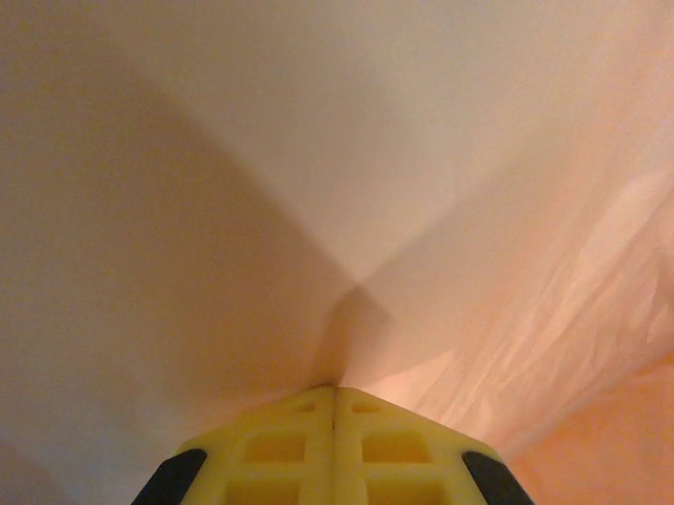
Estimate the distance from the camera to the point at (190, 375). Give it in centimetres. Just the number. 7.6
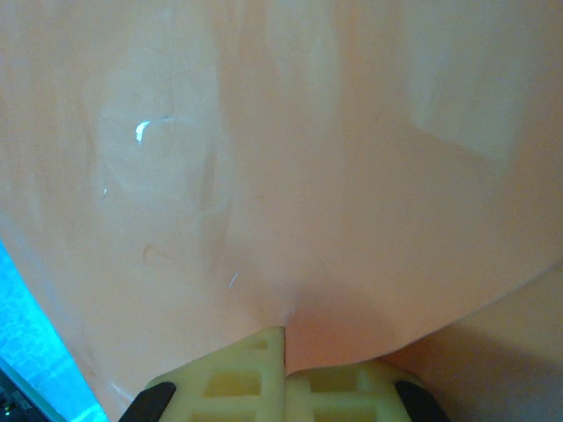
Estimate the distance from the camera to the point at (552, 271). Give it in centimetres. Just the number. 5.3
